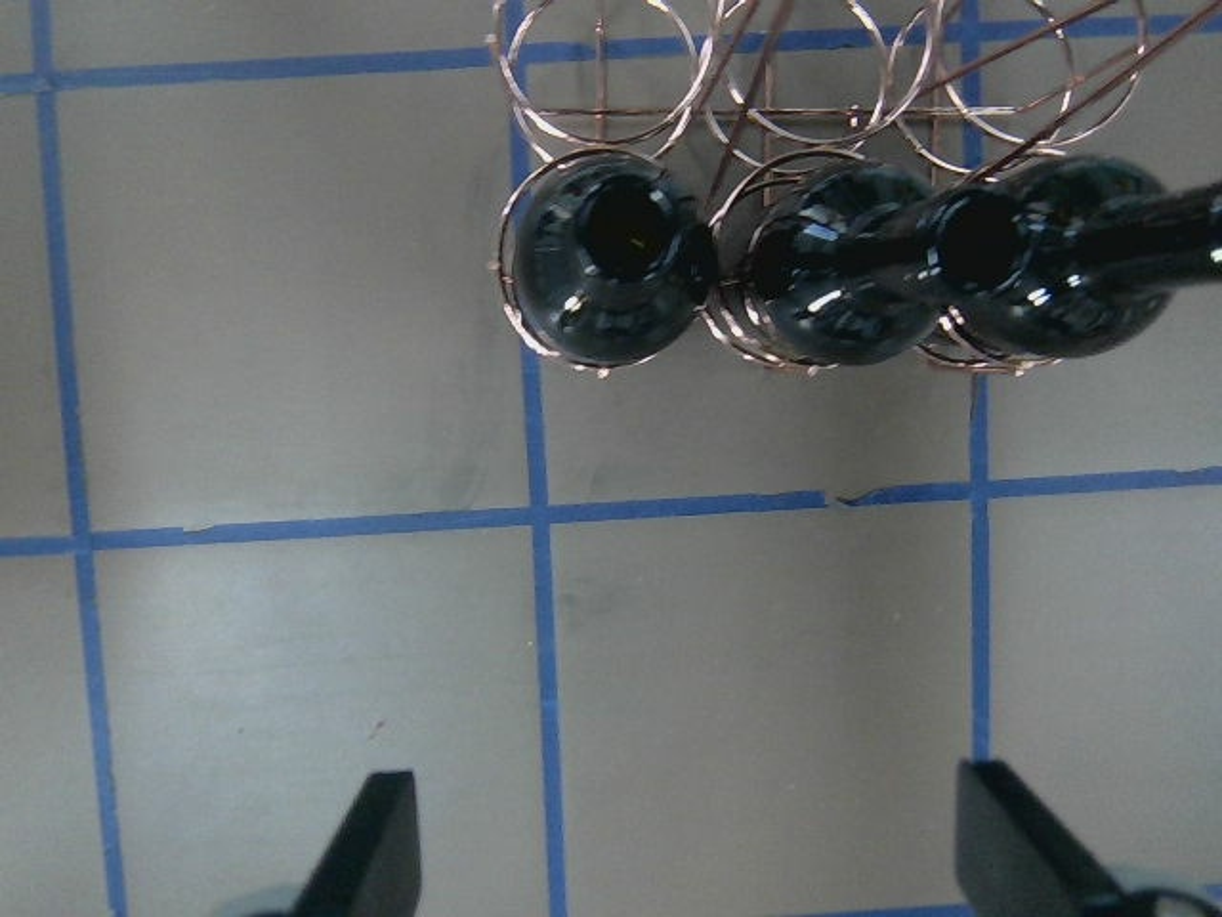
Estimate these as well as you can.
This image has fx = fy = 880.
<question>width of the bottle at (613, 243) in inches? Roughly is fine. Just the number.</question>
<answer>3</answer>
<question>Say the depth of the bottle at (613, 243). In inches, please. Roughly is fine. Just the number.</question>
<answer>11</answer>
